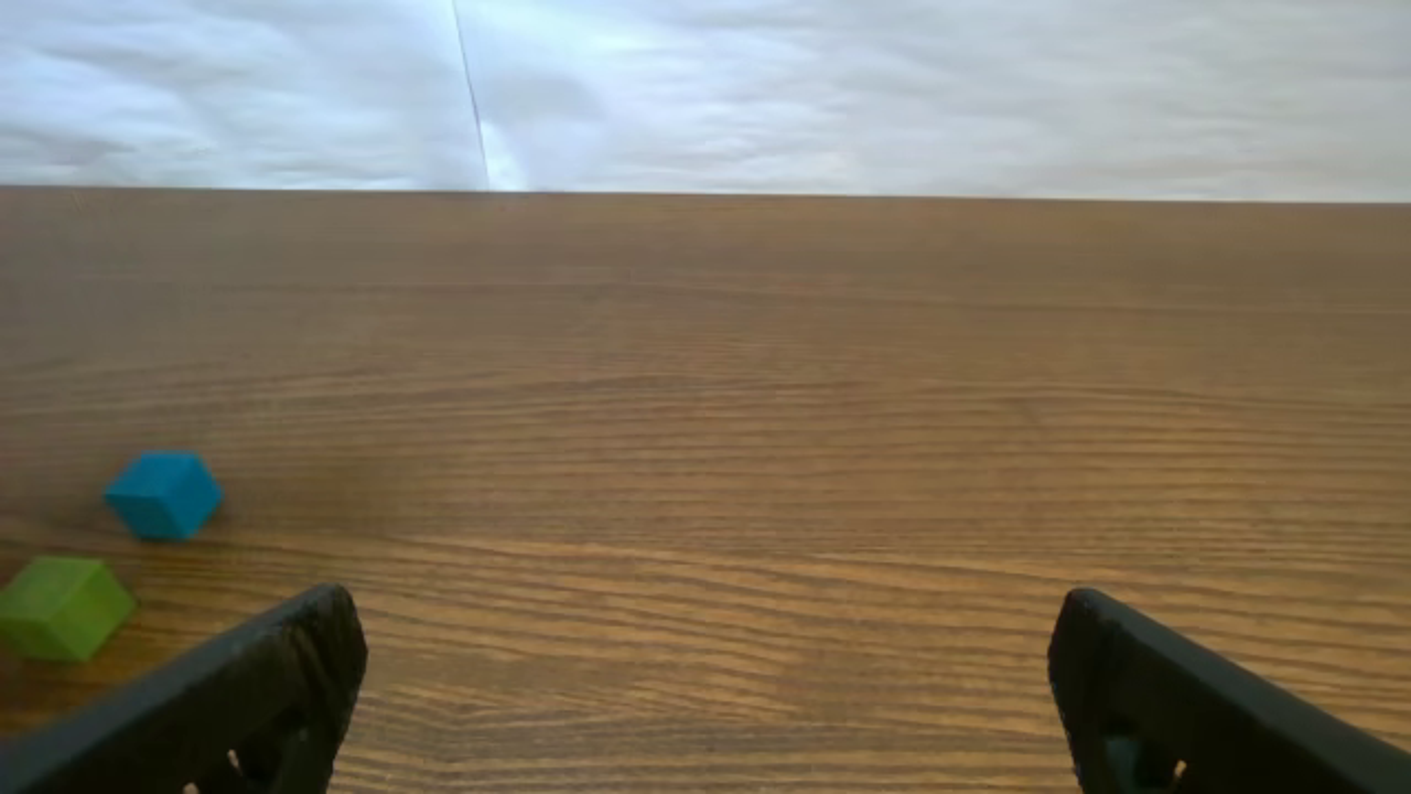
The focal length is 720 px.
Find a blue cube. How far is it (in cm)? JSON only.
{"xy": [164, 495], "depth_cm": 30.0}
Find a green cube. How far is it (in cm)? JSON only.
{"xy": [67, 603], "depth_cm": 25.1}
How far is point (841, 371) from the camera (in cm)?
40.2
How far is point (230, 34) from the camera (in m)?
0.55
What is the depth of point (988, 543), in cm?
30.5
